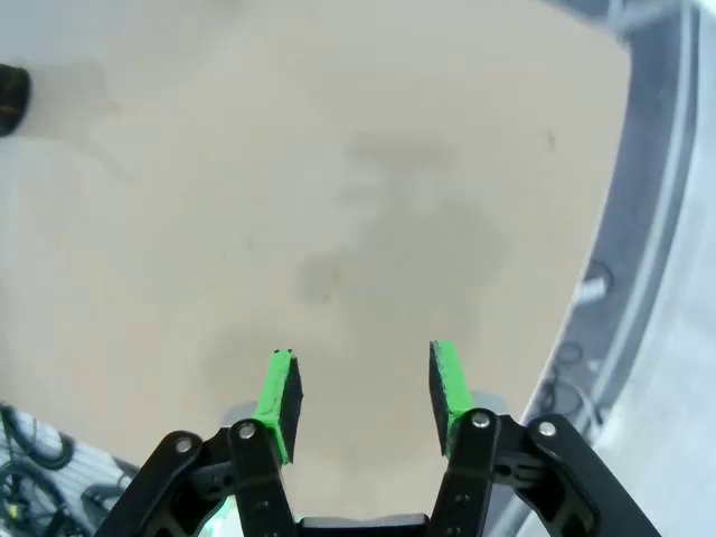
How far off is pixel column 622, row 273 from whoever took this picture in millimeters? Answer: around 1310 millimetres
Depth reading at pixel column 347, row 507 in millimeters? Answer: around 404 millimetres
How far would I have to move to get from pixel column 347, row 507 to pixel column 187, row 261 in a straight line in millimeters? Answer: around 312 millimetres
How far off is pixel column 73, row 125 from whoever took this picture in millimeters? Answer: around 307 millimetres
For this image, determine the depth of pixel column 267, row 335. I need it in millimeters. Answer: around 355 millimetres
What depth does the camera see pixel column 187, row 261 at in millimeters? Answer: around 338 millimetres
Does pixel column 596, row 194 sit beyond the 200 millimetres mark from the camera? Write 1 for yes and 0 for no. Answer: 1
